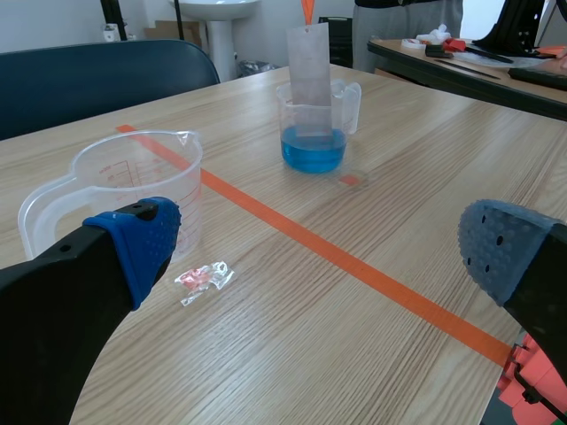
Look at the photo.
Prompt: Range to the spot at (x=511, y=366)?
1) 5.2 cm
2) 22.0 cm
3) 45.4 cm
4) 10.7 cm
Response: 2) 22.0 cm

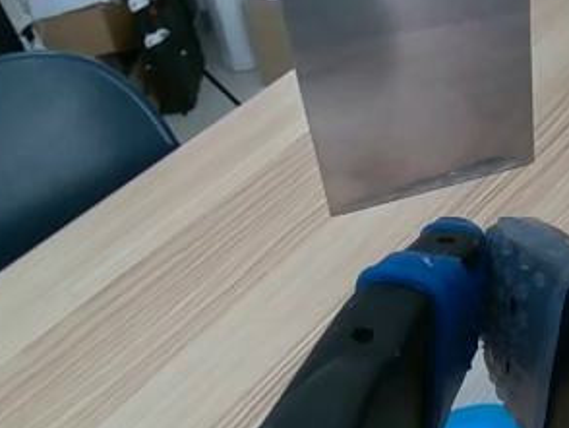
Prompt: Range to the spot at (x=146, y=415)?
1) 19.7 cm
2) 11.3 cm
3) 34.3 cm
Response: 3) 34.3 cm

